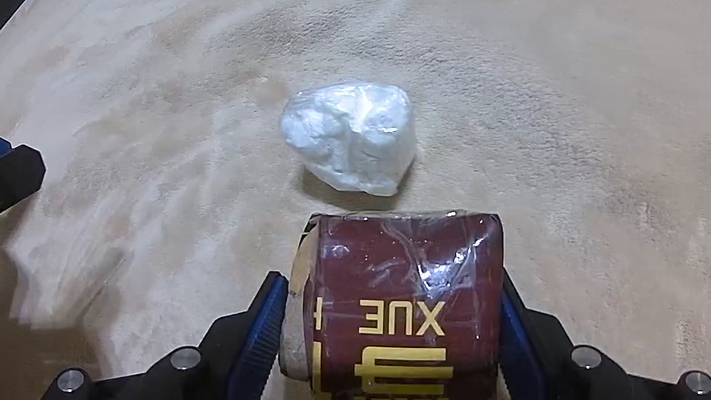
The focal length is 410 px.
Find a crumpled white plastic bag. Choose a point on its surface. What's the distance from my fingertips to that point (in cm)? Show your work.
Where the fingertips would meet: at (385, 291), depth ≈ 12.9 cm
Crumpled white plastic bag: at (350, 146), depth ≈ 16.9 cm
Ahead = object depth - fingertip depth = 16.9 - 12.9 = 4.0 cm
Right of the fingertips ≈ -1.4 cm
Down from the fingertips ≈ -4.9 cm
Straight-line distance = √(ahead² + right² + down²) = √(4.0² + (-1.4)² + (-4.9)²) = 6.5 cm
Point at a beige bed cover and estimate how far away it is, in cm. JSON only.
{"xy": [588, 68], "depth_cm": 20.0}
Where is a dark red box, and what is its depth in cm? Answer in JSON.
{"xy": [401, 324], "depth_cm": 9.5}
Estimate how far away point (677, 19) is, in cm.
22.1
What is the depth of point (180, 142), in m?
0.211
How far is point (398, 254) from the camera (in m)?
0.102
